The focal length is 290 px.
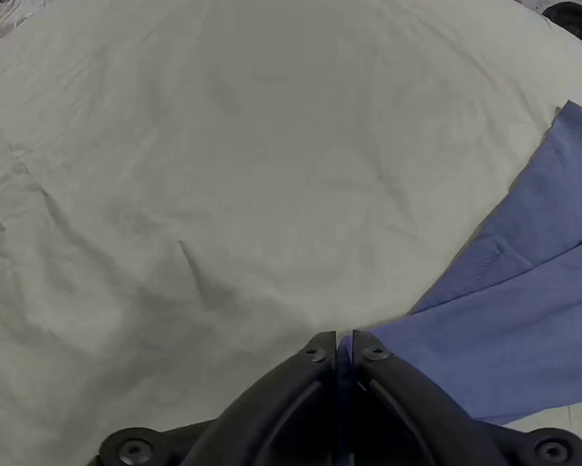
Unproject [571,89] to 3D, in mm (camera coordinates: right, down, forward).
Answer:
(404, -206, 247)

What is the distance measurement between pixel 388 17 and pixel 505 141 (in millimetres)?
207

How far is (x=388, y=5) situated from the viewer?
0.932ft

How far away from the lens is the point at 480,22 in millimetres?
304

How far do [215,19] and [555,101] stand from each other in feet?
1.334

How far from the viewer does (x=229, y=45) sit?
0.733 feet

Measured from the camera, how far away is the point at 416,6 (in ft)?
0.966

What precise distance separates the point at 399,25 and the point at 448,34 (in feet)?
0.226

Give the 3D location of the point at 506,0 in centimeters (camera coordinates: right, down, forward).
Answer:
(53.4, -59.9, 43.1)

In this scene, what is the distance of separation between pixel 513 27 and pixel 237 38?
1.619 feet

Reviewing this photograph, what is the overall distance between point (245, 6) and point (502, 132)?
0.301 metres

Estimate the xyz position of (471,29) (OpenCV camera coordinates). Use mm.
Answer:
(243, -284, 281)

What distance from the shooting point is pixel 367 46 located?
23.1 cm

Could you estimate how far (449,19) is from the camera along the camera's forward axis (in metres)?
0.288

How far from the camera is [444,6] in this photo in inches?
12.22

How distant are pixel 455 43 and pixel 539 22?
20.35 inches

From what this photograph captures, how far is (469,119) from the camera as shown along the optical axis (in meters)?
0.197

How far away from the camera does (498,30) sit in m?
0.301
